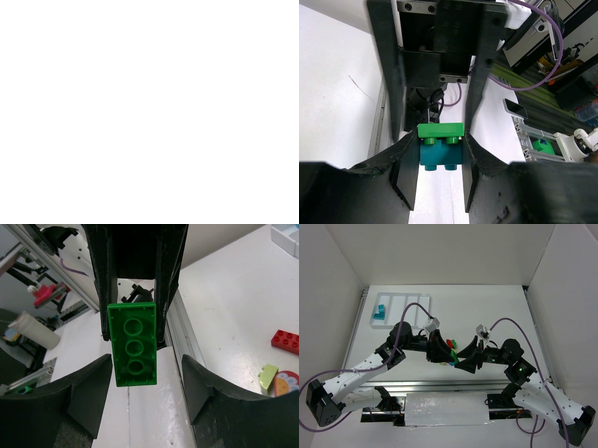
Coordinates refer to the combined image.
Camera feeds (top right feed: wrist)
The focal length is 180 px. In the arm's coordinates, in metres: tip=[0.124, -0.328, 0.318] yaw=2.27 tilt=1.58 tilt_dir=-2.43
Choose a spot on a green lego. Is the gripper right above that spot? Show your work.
Green lego: pixel (440, 130)
Spot straight below the gripper: (365, 209)
Error right in the picture ≈ -0.010 m, ignoring height (the point only appears right of the landing spot because of the viewpoint)
Error up in the picture ≈ -0.011 m, ignoring height (the point only appears above the landing spot because of the viewpoint)
Picture right, in the arm's axes = (cos(yaw), sin(yaw)) = (cos(2.27), sin(2.27)) = (-0.644, 0.765)
Picture up, in the arm's axes = (-sin(yaw), cos(yaw)) = (-0.765, -0.644)
Move = error right × picture right + error up × picture up = -0.010 × (-0.644, 0.765) + (-0.011) × (-0.765, -0.644) = (0.015, -0.001) m
New position = tip + move = (0.124, -0.328) + (0.015, -0.001) = (0.139, -0.329) m
Distance to move = √(0.015² + (-0.001)²) = 0.015 m
Lined up (within 0.02 m)? 0.015 < 0.02, so yes
